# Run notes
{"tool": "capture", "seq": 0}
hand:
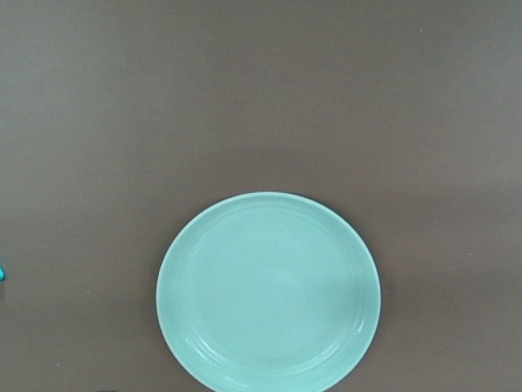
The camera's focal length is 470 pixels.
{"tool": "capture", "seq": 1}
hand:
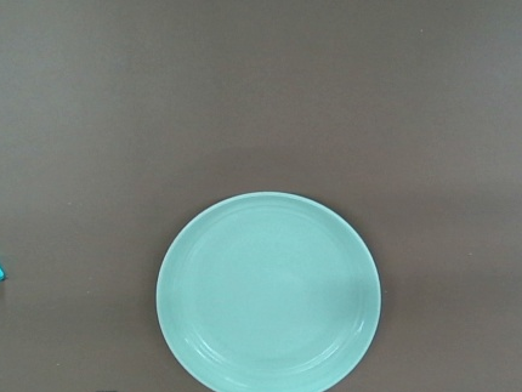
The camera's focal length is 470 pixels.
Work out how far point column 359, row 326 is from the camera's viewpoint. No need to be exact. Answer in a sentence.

By my estimate, point column 359, row 326 is 0.42 metres from the camera.

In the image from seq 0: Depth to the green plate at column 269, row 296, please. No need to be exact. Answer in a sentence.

The green plate at column 269, row 296 sits 0.43 metres from the camera.

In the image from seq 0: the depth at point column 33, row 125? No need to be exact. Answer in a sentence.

By my estimate, point column 33, row 125 is 0.43 metres from the camera.

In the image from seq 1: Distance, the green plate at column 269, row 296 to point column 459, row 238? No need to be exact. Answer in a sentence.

distance from the green plate at column 269, row 296 to point column 459, row 238 is roughly 0.18 metres

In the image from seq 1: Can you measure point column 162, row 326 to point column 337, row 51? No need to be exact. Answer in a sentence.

The distance separating point column 162, row 326 and point column 337, row 51 is roughly 0.28 metres.

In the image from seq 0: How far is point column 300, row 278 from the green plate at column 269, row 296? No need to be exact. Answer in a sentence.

The green plate at column 269, row 296 lies at a distance from point column 300, row 278 of about 0.03 metres.

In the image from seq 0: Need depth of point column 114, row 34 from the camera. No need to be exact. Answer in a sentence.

Looking through the camera, point column 114, row 34 is about 0.42 metres away.

